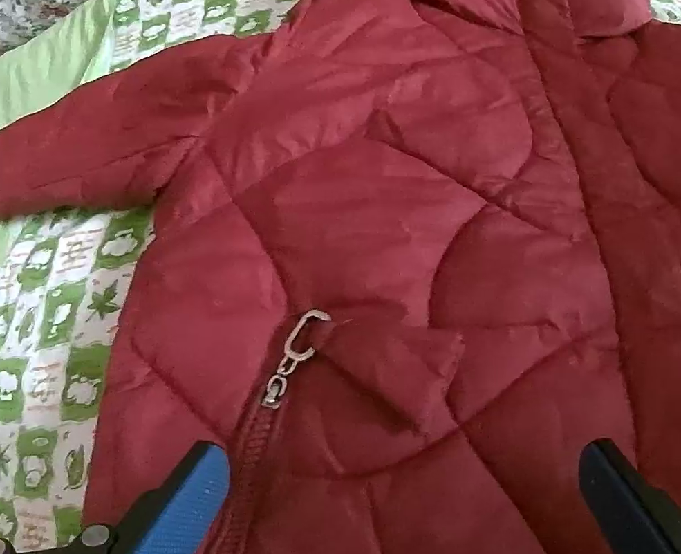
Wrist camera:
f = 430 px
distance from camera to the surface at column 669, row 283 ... 15.7 cm.
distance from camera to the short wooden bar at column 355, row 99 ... No short wooden bar visible.
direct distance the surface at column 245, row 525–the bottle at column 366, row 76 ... Not found.
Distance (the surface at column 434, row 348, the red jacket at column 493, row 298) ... 3.9 cm.
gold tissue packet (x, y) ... Not found.
